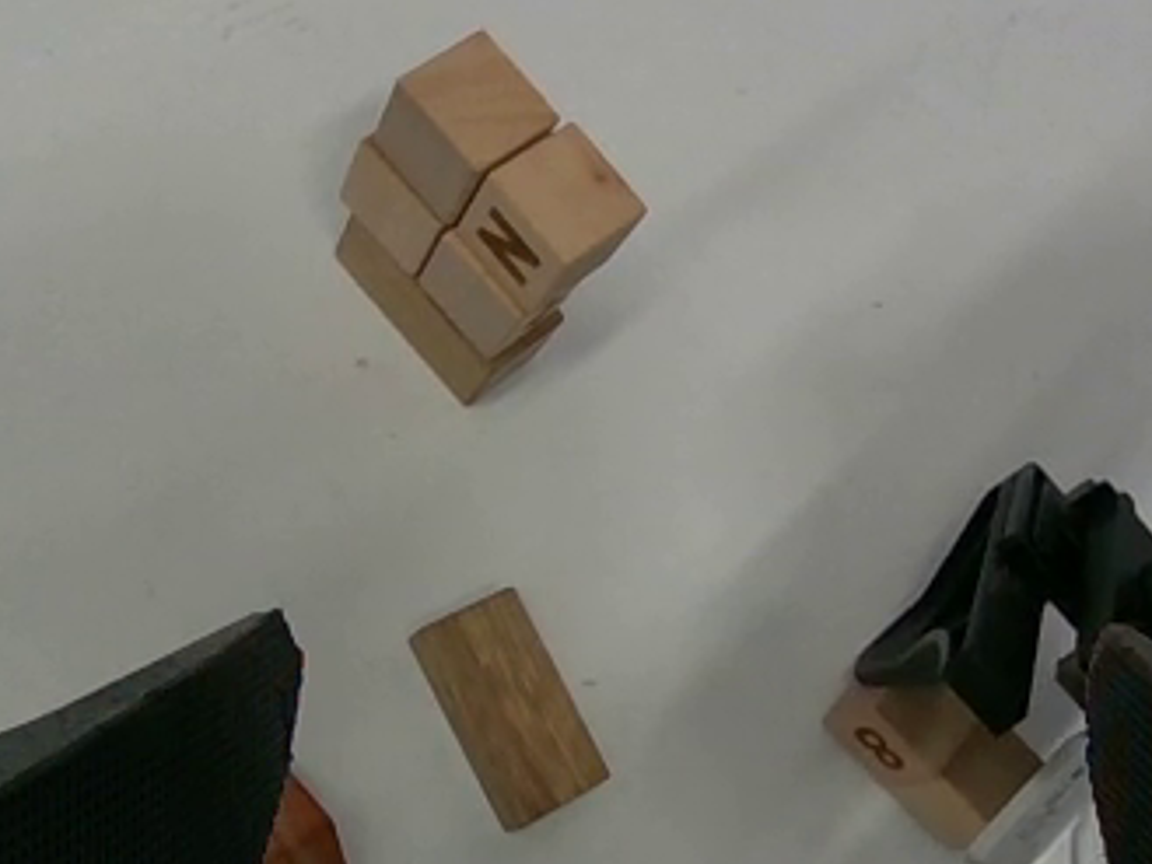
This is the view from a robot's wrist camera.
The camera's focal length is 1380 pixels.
Is the small tan block at pixel 467,106 small enough across to fit a 2.8 centimetres opening?
Answer:
No
Give me the range from the camera to the small tan block at pixel 467,106. I need it in centimetres.
Answer:
Around 33.2 centimetres
